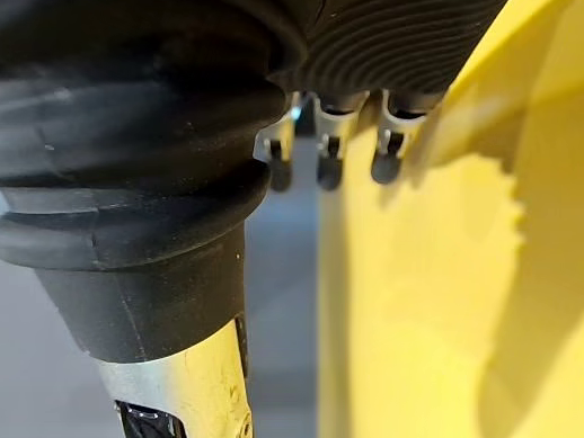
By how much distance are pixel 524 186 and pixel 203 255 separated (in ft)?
0.45

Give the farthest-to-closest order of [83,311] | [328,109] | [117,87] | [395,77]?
[328,109] > [395,77] > [83,311] > [117,87]

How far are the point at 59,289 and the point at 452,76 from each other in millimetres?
116

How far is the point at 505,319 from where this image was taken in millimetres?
147

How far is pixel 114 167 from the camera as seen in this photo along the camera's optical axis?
0.05 metres

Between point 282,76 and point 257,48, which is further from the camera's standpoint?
point 282,76

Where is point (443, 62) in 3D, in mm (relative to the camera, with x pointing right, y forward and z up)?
(42, 95, 43)

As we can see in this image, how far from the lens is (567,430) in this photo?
0.368ft

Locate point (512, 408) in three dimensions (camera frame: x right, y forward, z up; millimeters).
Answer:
(91, 140, -79)

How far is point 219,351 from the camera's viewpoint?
0.08m

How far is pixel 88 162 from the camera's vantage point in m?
0.05

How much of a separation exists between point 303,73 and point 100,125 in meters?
0.06

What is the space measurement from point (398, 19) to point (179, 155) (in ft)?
0.20

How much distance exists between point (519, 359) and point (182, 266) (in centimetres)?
14.3

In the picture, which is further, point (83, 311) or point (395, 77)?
point (395, 77)

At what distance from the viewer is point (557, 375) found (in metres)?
0.12

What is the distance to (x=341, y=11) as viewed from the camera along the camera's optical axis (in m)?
0.07

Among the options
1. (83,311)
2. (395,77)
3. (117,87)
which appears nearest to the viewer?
(117,87)

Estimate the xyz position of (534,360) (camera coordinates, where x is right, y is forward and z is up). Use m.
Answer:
(0.093, 0.130, -0.055)

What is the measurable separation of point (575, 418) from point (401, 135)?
0.12 meters

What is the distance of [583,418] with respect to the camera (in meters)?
0.11

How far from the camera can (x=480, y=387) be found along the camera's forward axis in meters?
0.16
